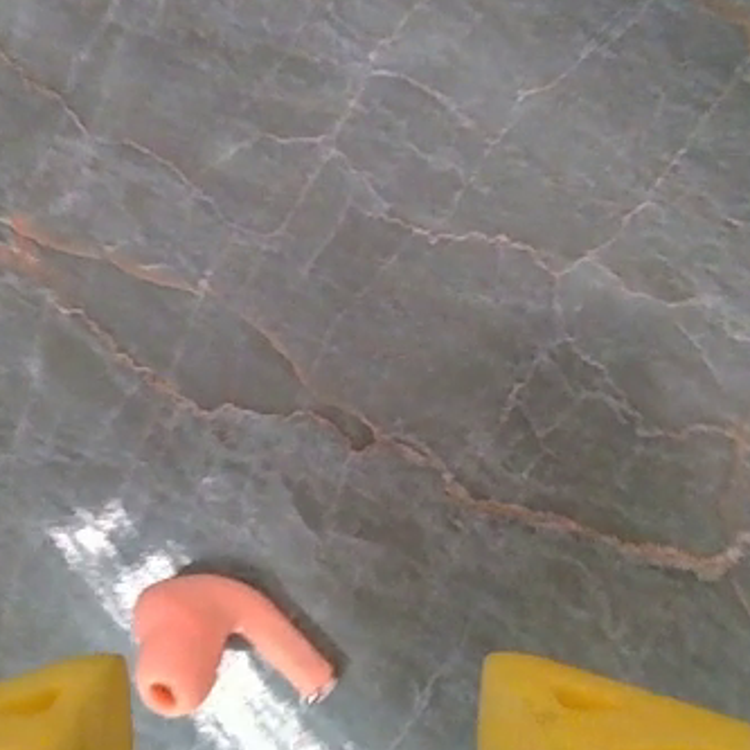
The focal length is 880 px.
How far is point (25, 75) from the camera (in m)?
0.15
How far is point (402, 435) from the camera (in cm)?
13.5
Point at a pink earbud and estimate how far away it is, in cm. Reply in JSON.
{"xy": [210, 643], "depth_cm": 13.1}
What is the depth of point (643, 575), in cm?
12.5
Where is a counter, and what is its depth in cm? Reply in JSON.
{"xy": [474, 170], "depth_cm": 13.2}
